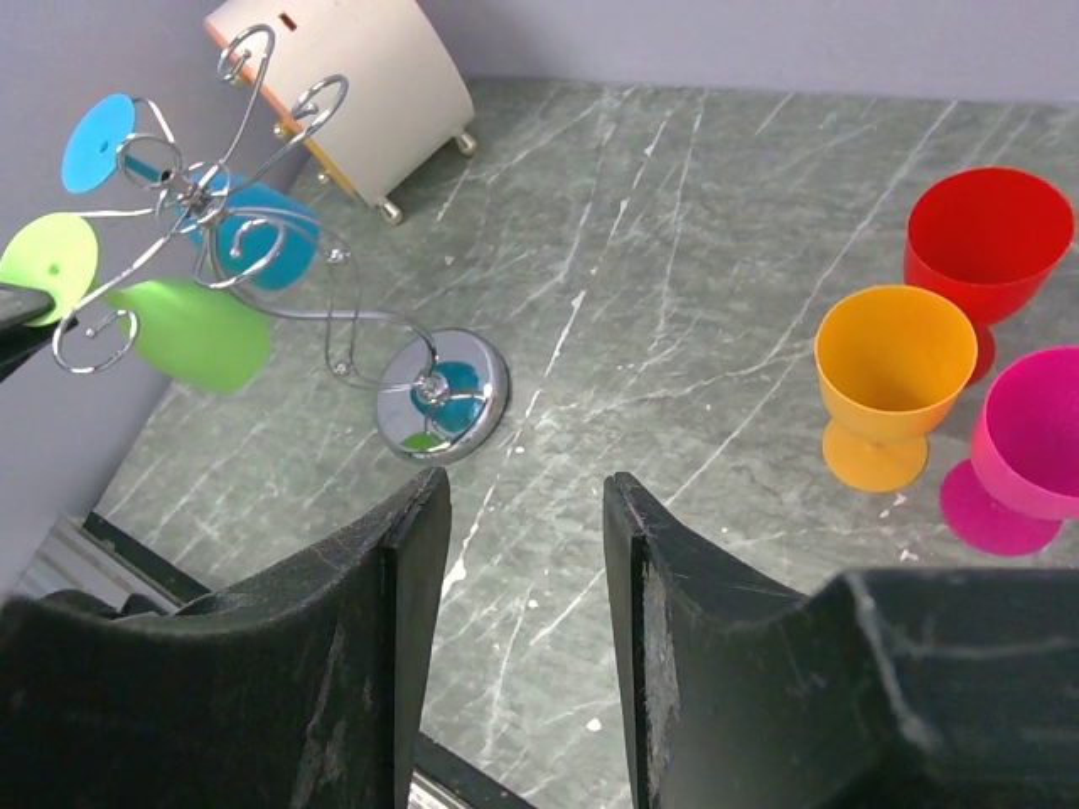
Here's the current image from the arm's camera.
[request] Can the hand, opened 20 centimetres, get around the orange cup near <897, 346>?
[reply] Yes
[request] Is it the magenta cup near <1009, 498> or the red cup near <990, 228> that's farther from the camera? Answer in a sentence.
[reply] Seen from the camera, of the magenta cup near <1009, 498> and the red cup near <990, 228> the further one is the red cup.
[request] Between the orange cup near <897, 346> and the red cup near <990, 228>, how far is it (cm)? Answer in a sentence.
[reply] The red cup near <990, 228> and the orange cup near <897, 346> sit about 9.7 centimetres from each other.
